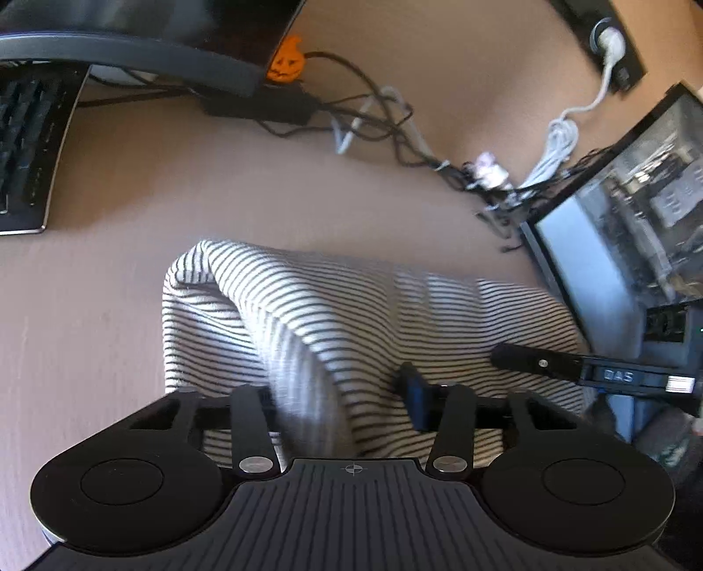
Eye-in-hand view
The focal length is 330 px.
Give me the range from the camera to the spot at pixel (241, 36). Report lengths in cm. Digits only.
11.1
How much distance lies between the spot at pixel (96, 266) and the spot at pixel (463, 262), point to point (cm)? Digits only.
32.6
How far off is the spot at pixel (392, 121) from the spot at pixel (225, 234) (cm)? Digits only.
18.3
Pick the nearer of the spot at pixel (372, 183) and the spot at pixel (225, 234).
spot at pixel (225, 234)
